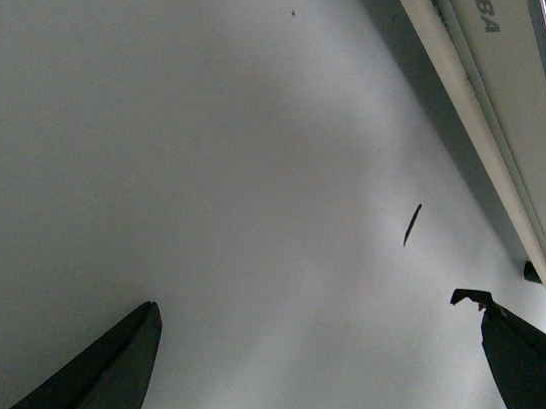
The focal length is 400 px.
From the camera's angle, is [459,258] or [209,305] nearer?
[209,305]

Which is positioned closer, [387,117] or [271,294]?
[271,294]

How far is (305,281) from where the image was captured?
137 millimetres

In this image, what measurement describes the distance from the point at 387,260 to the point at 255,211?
0.256 feet

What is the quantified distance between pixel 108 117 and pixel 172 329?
55 mm

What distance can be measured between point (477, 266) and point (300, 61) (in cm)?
18.0

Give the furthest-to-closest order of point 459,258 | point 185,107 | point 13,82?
point 459,258
point 185,107
point 13,82

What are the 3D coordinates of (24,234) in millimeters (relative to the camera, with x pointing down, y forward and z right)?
(6, 82, -51)

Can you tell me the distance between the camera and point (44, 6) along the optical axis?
82 mm

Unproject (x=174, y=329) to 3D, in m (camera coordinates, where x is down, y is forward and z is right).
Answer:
(0.033, 0.104, -0.026)

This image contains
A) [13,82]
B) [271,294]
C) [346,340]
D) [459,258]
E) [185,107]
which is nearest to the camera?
[13,82]

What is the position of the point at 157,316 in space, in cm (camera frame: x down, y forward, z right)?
(2.7, 9.7, -2.8)

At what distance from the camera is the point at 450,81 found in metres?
0.135

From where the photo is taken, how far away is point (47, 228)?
0.084m

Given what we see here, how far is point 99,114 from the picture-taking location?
9.0cm

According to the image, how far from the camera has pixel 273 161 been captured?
0.124m

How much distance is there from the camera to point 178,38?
0.101 metres

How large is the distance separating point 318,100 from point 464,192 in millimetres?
125

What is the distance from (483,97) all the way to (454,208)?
8.3 centimetres

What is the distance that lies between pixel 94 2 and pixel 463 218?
202 millimetres

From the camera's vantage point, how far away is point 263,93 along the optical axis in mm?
120

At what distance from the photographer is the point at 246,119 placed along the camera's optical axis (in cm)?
11.6

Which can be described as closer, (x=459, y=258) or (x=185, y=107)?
(x=185, y=107)
